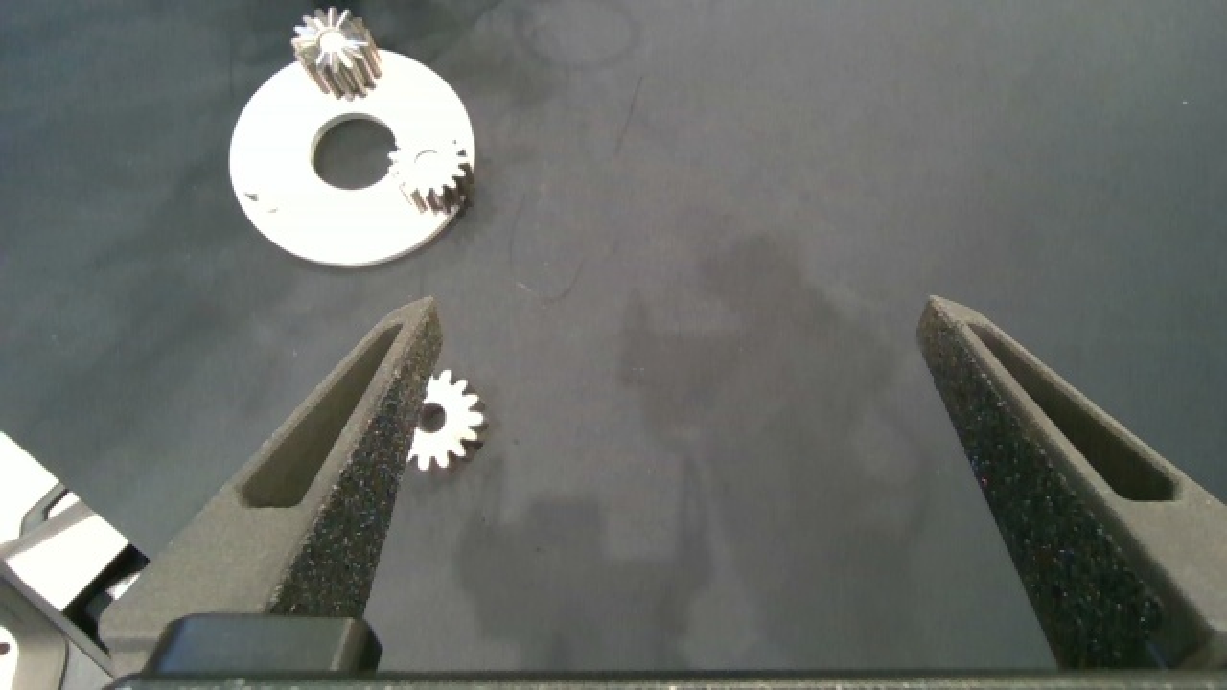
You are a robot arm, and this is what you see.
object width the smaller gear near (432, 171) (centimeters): 4
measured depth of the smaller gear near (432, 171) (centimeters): 34
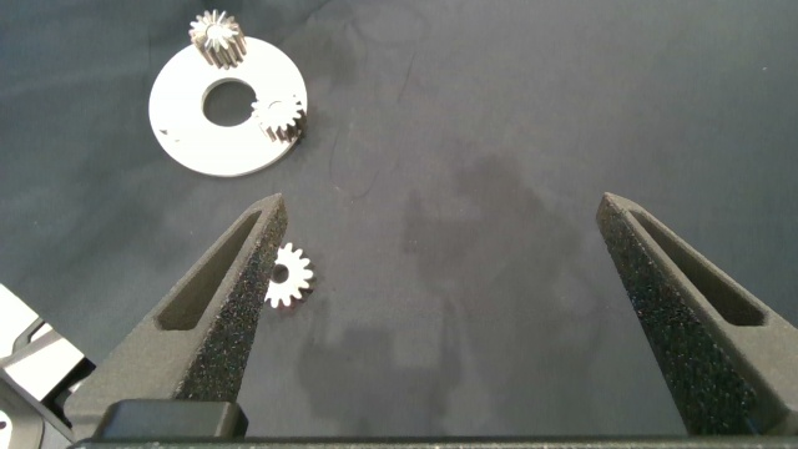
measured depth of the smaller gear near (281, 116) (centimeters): 34
